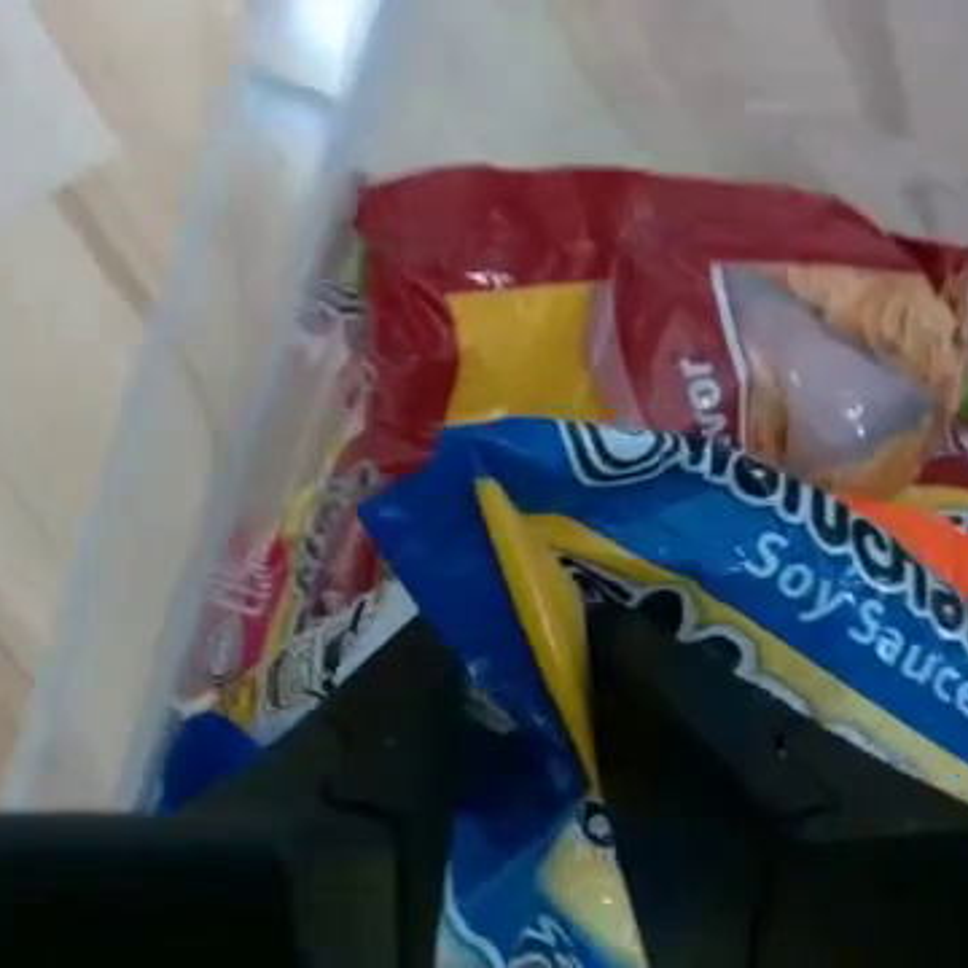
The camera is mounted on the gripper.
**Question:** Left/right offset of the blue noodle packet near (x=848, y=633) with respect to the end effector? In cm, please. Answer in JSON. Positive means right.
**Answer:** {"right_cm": 4}

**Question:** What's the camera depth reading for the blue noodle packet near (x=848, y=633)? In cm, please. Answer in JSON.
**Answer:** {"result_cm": 11}

